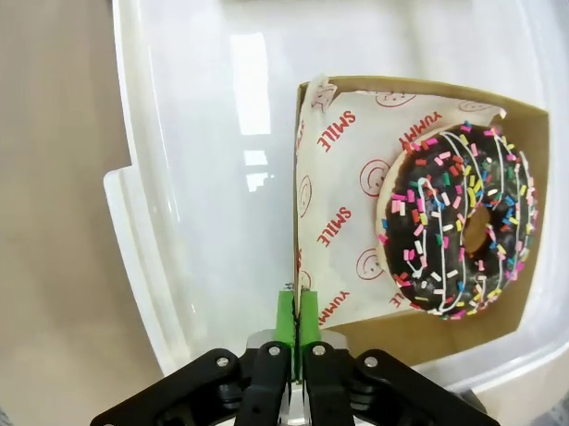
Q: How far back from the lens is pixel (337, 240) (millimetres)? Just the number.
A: 166
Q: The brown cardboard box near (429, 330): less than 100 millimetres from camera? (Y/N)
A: N
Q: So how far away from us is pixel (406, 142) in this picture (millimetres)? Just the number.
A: 151
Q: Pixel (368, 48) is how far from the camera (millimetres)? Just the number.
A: 148
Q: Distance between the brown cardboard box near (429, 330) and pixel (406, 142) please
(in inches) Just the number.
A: 4.1
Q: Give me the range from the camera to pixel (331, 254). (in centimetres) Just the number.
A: 16.8
